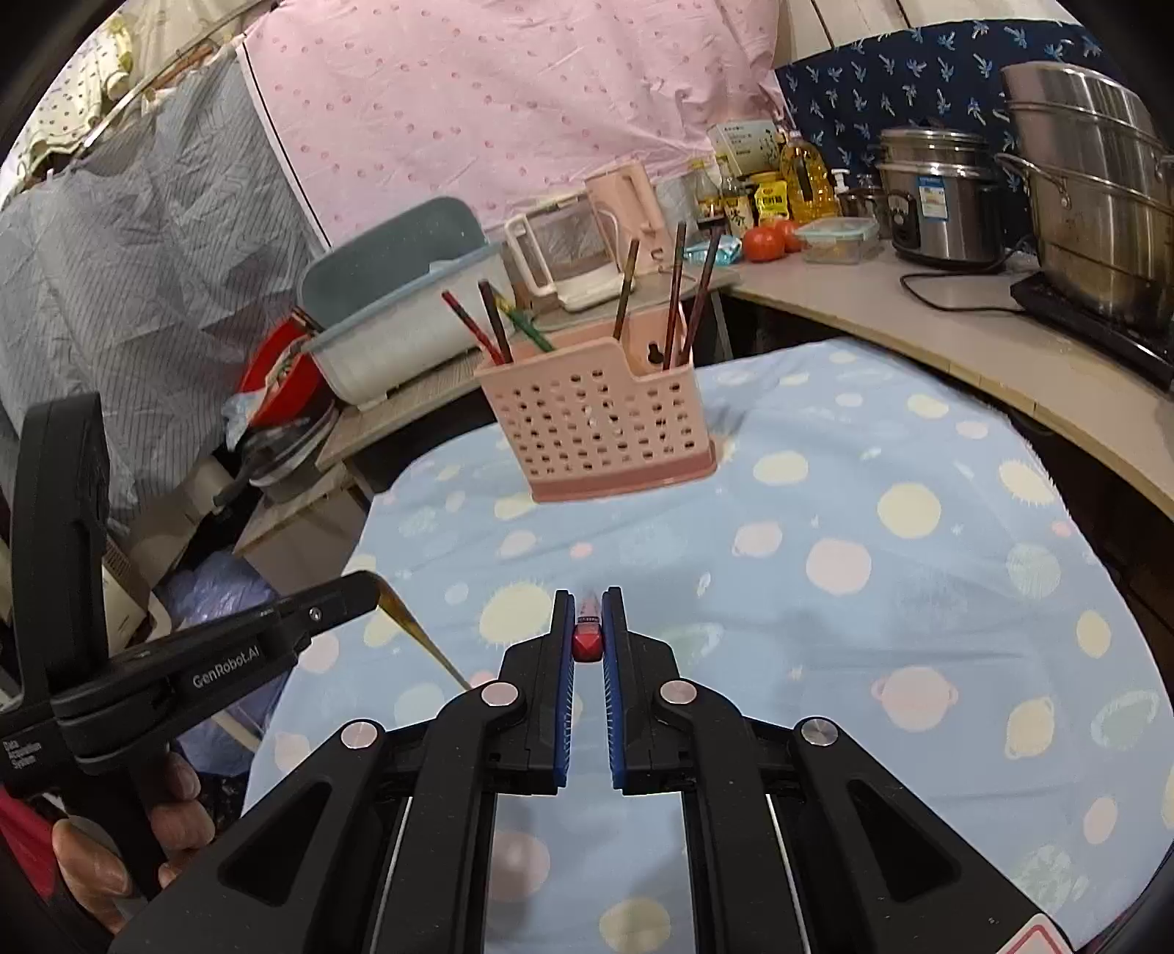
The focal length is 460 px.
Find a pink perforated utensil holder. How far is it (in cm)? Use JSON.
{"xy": [593, 419], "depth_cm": 38.9}
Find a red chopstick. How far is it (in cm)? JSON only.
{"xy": [450, 299], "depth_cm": 40.6}
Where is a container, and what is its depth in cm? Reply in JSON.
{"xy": [833, 240], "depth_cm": 64.6}
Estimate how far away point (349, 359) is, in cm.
70.8
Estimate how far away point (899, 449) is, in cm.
33.5
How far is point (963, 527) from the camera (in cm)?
25.0
